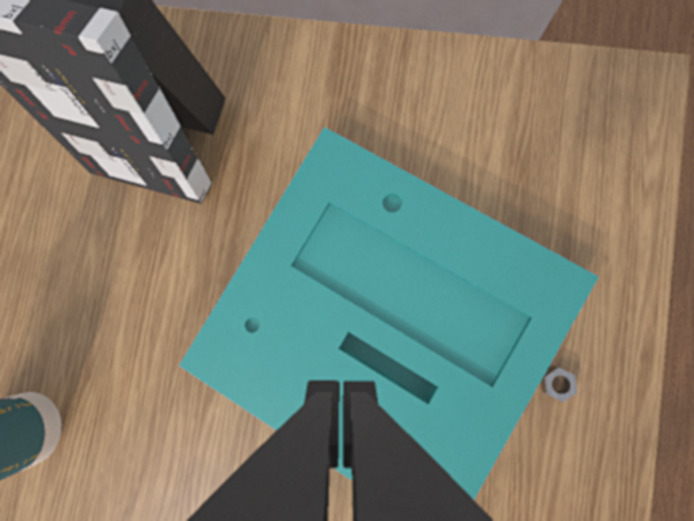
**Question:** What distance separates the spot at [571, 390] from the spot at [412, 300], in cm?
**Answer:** 12 cm

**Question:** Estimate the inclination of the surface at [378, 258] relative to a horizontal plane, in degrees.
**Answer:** 0°

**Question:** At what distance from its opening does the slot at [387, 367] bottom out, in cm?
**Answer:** 2 cm

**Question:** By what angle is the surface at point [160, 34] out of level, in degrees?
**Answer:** 90°

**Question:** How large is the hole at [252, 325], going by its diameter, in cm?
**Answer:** 1 cm

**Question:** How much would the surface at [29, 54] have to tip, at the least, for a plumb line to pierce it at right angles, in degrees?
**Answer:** 73°

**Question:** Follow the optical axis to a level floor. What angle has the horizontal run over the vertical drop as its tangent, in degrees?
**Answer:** 8°

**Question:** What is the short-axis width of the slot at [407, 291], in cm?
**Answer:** 5 cm

